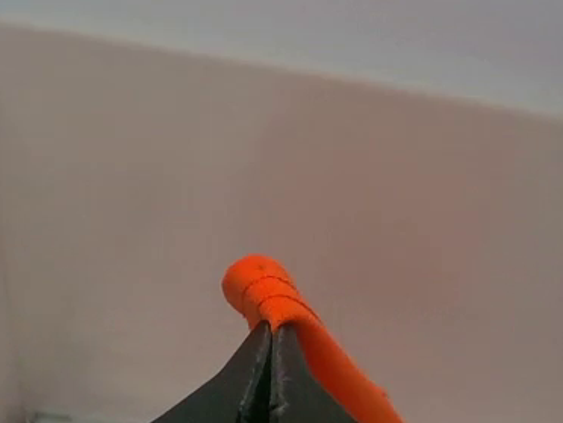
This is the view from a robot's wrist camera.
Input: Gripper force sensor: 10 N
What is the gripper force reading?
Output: 10 N
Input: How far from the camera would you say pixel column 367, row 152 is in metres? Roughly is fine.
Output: 0.61
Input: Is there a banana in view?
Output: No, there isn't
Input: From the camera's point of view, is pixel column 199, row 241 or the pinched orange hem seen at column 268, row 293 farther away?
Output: pixel column 199, row 241
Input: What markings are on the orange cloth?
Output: Thin dark lines across it
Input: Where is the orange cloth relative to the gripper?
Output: At the gripper's fingertips
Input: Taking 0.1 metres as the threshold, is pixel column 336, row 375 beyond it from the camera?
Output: Yes.
